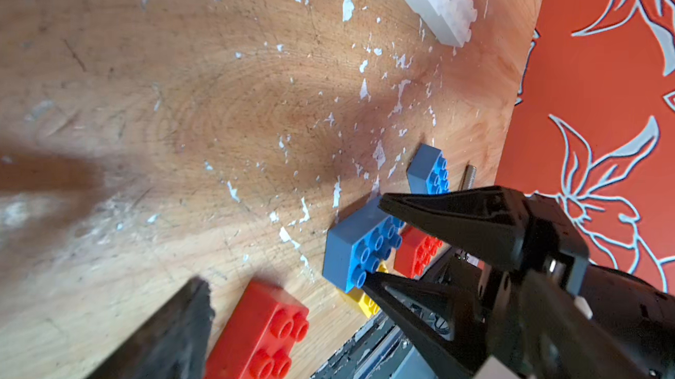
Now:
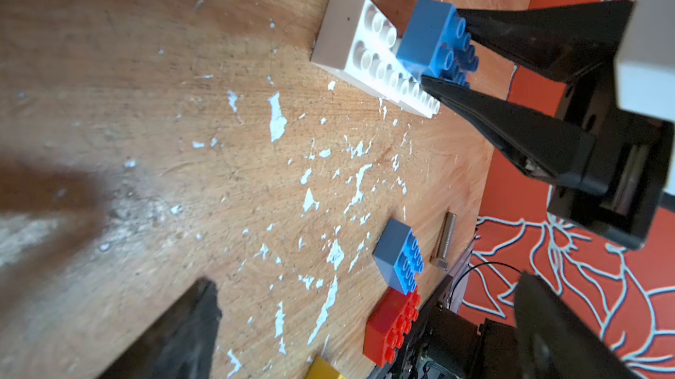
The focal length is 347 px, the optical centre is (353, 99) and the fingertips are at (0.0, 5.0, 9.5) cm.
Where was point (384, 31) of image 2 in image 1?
out of view
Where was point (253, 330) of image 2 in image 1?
[319, 189]
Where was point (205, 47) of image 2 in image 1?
out of view
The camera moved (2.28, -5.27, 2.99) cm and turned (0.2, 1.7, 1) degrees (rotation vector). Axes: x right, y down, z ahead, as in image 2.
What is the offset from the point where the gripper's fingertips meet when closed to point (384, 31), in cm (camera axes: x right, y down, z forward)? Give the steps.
Same point in image 1: out of view, so can't triangulate
Estimated depth ≈ 16.3 cm
Right of the camera ≈ 1.5 cm
Down from the camera ≈ -3.0 cm
From the fingertips = (right, down, depth) - fingertips = (1.5, -3.0, 16.3) - (0.0, 5.0, 9.5) = (1.5, -8.0, 6.8) cm
Would closing now pinch that exact spot? no
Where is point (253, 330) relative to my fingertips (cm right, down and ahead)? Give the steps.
Same point in image 1: (319, 189)
Lens distortion: small
With the camera's turn undone = (319, 189) rotated by (-0.2, -1.7, -1) degrees = (310, 191)
Disparity in y = 191 - 330 = -139 px
Pixels from centre = 191 - 99 = 92 px
Depth = (focal length · move down - pixels from centre · move ahead) / disparity = (347 · (-5.27) - 92 · 2.99) / (-139) = (-1828.69 - 275.08) / (-139) = -2103.77 / (-139) = 15.1 cm
Right of the camera ≈ -4.4 cm
Down from the camera ≈ 9.5 cm
From the fingertips = (right, down, depth) - fingertips = (-4.4, 9.5, 15.1) - (0.0, 5.0, 9.5) = (-4.4, 4.5, 5.6) cm
Would closing now pinch that exact spot? no
